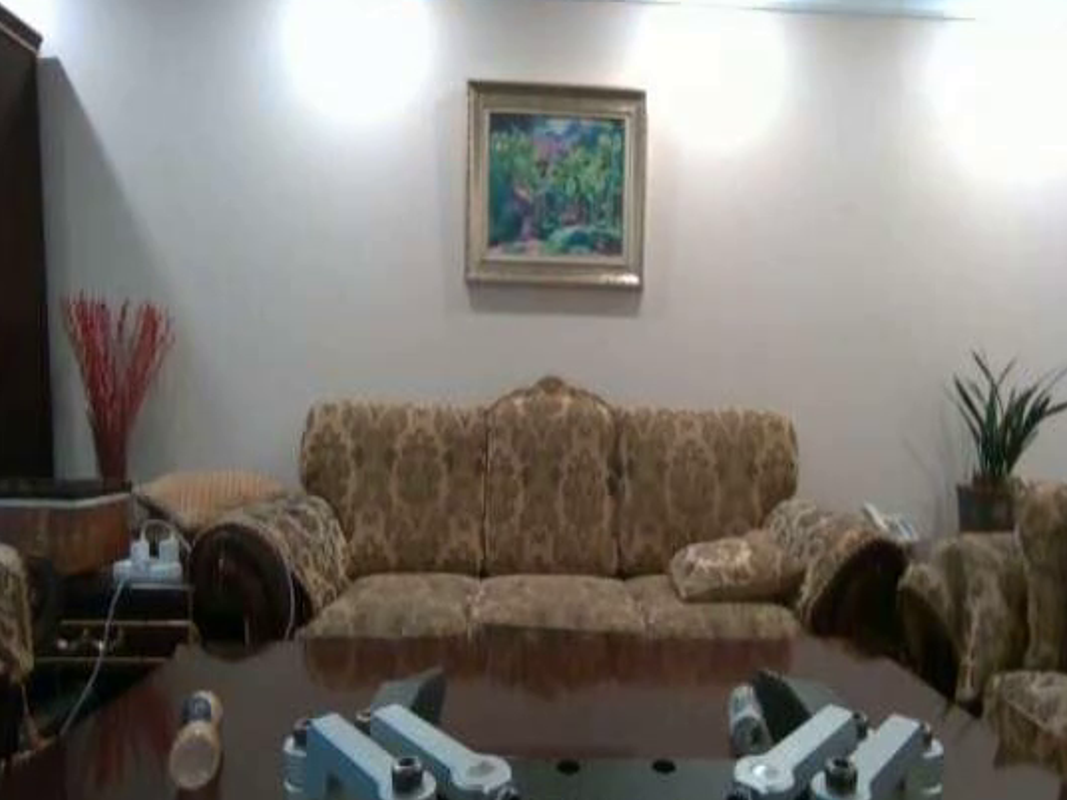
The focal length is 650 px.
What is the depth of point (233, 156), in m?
2.747
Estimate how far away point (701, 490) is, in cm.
259.6
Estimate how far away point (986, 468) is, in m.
2.793
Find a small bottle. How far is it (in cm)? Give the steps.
Pixel: (196, 747)
Edges: (196, 691), (196, 789)
Apparent span = 789 - 691 = 98 px
True span ≈ 14.9 cm
Depth = focal length × true span / apparent span = 650 × 14.9 / 98 = 98.8 cm
